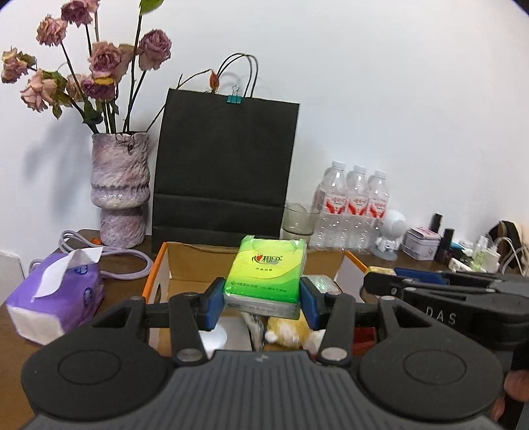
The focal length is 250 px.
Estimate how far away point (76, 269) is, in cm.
26.1
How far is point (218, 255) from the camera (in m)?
0.398
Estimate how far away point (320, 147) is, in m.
0.565
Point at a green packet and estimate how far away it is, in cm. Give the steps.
Position in the image: (267, 269)
Opposite edges: (233, 262), (302, 272)
Size in pixels = √((302 - 233)² + (272 - 262)²) = 70 px
Physical size ≈ 4.5 cm
Distance = focal length · physical size / size in pixels = 250 · 4.5 / 70 = 16.1 cm
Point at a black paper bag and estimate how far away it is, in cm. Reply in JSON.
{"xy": [223, 161], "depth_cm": 44.0}
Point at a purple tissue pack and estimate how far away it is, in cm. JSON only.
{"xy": [70, 308], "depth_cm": 20.3}
